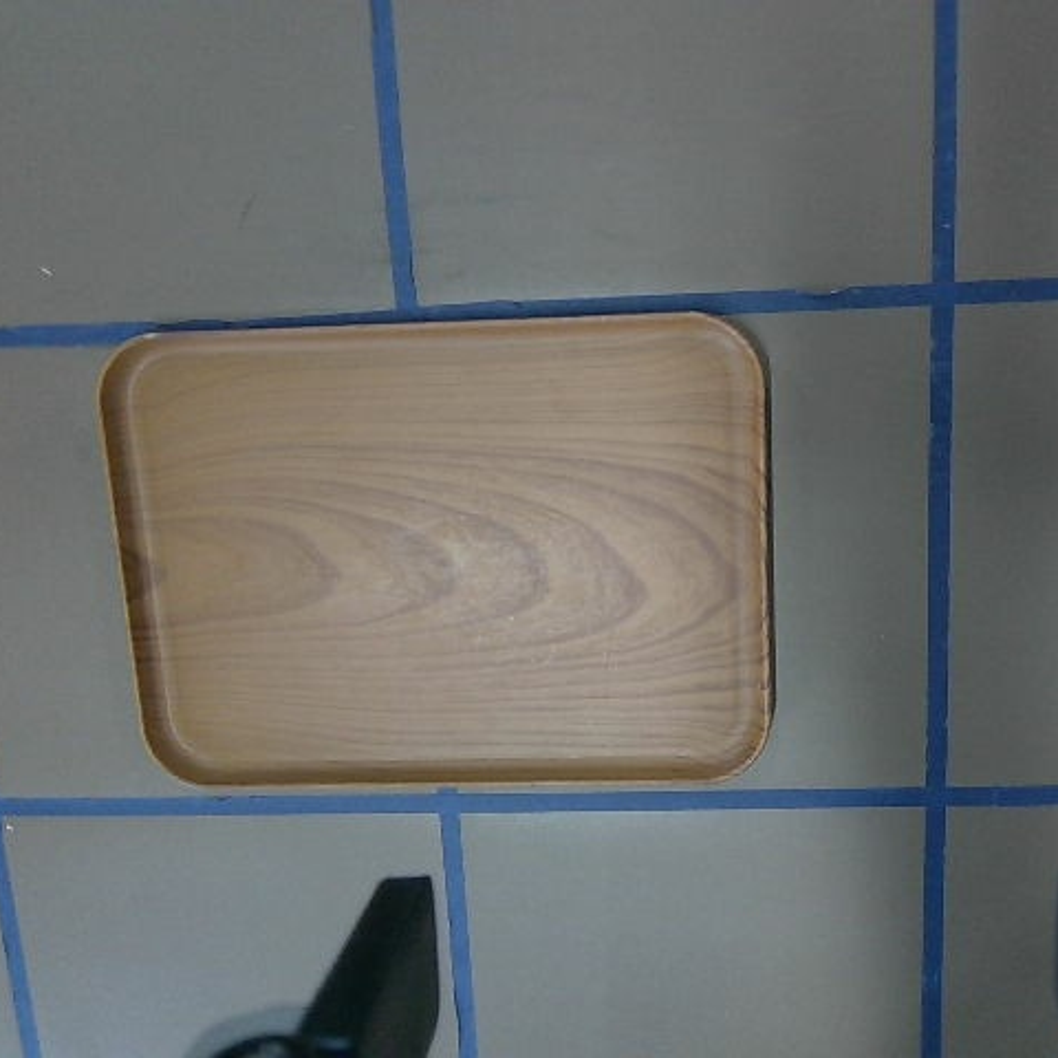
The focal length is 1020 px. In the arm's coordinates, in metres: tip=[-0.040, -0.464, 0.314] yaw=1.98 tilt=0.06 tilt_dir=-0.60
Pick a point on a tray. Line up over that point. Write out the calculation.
Tray: pixel (430, 552)
Going straight down, the gripper lands at: (726, 553)
Gap right in the picture ≈ -0.142 m
Gap up in the picture ≈ 0.003 m
Picture right, in the arm's axes = (cos(yaw), sin(yaw)) = (cos(1.98), sin(1.98)) = (-0.398, 0.917)
Picture up, in the arm's axes = (-sin(yaw), cos(yaw)) = (-0.917, -0.398)
Move = gap right * picture right + gap up * picture up = -0.142 * (-0.398, 0.917) + 0.003 * (-0.917, -0.398) = (0.054, -0.131) m
Goal = tip + move = (-0.040, -0.464) + (0.054, -0.131) = (0.014, -0.595) m
Distance to move = sqrt(0.054^2 + (-0.131)^2) = 0.142 m
Lined up already (within 0.02 m)? 0.142 >= 0.02, so no
